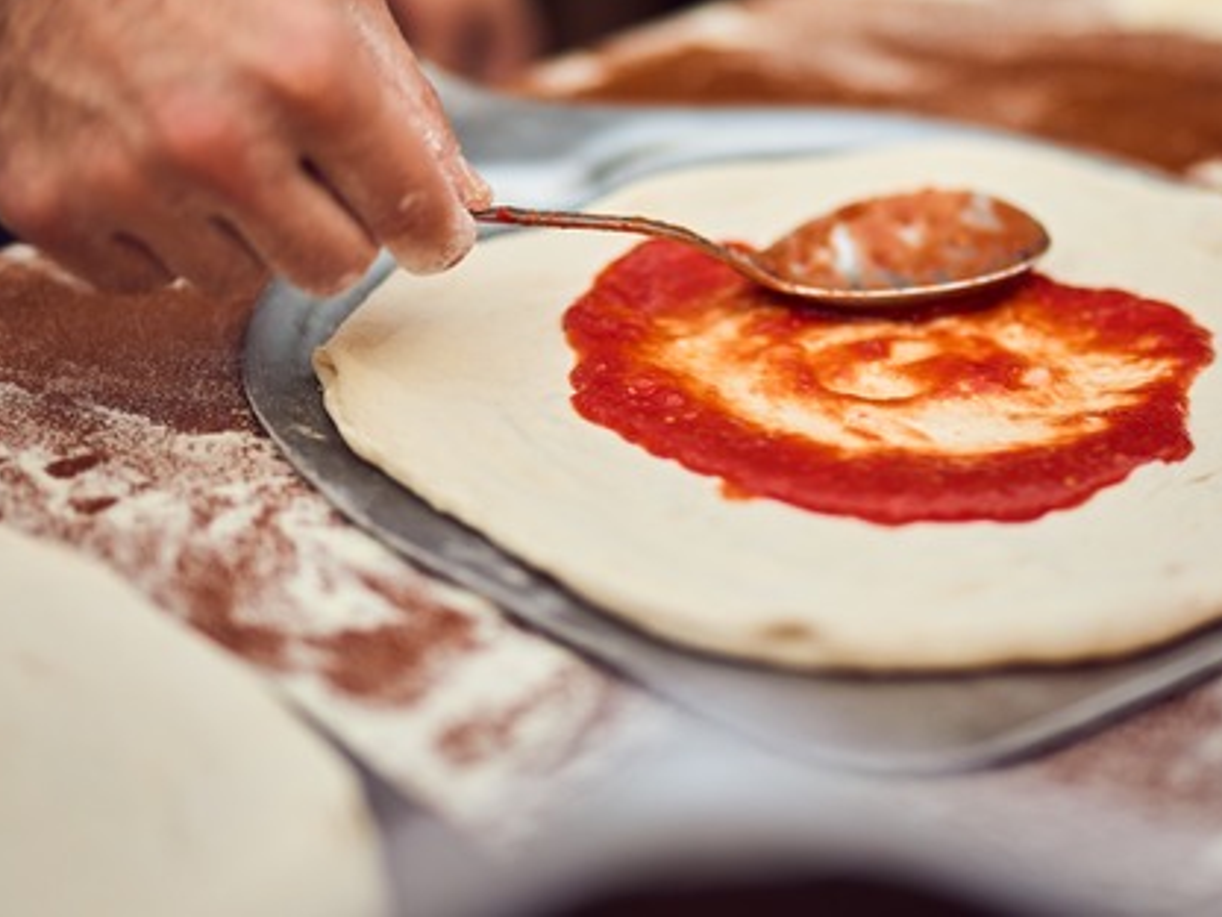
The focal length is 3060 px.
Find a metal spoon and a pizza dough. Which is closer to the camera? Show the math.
Metal spoon: at (856, 248), depth ≈ 88.4 cm
Pizza dough: at (923, 583), depth ≈ 74.1 cm
Depths: 74.1 < 88.4
Answer: pizza dough
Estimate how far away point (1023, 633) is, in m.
0.722
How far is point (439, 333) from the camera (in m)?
0.868
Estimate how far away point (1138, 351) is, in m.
0.853
